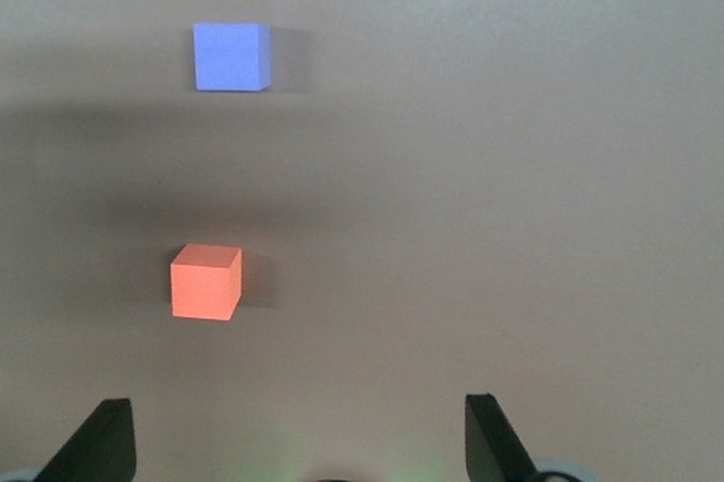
Q: Could the gripper sweep through the whole left half of the photo and hit the orange block seen at 206,271?
A: yes
Q: Want the orange block seen at 206,271 farther from the image centre? Push it from which side, left or right?
A: right
